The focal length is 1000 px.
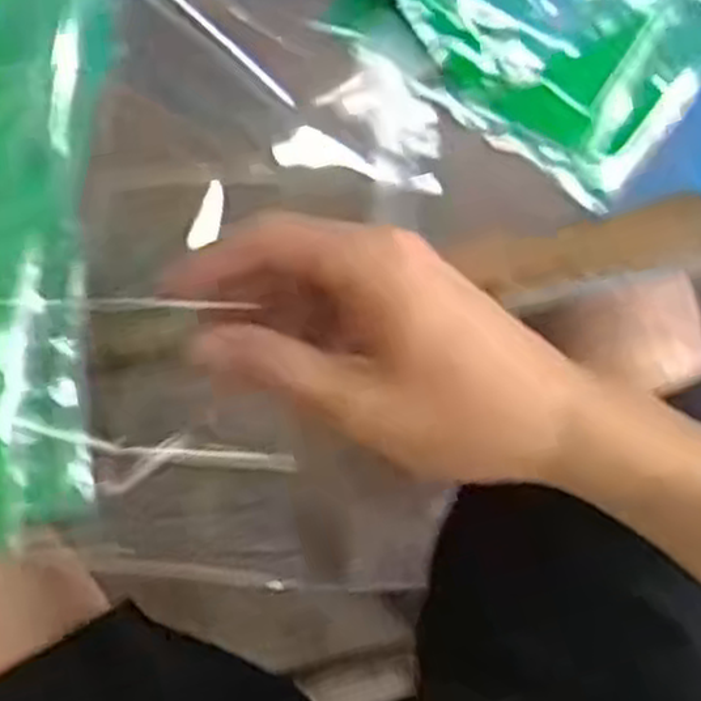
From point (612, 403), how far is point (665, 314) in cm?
15.2

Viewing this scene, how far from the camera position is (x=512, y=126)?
426 mm

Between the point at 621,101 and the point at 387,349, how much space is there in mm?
182

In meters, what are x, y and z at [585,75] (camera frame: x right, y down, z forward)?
(0.103, -0.121, 0.435)

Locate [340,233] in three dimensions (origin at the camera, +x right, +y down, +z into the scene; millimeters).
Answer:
(-3, -38, 323)

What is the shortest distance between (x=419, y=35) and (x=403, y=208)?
0.076 metres

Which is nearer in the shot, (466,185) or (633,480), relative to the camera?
(633,480)

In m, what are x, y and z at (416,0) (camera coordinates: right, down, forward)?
(0.029, -0.152, 0.424)

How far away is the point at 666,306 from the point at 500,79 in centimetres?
13.7

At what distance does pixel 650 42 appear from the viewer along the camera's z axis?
17.24 inches

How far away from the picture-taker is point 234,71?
40.5cm

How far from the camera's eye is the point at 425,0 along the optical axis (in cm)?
42.5

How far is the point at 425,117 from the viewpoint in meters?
0.425

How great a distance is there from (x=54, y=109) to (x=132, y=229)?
0.065m

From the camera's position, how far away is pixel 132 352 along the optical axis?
41.1 centimetres

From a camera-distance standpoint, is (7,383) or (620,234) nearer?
(7,383)

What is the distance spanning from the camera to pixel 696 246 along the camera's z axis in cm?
44.5

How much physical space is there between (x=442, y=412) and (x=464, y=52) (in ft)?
0.582

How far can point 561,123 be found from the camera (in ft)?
1.397

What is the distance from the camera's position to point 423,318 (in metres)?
0.323
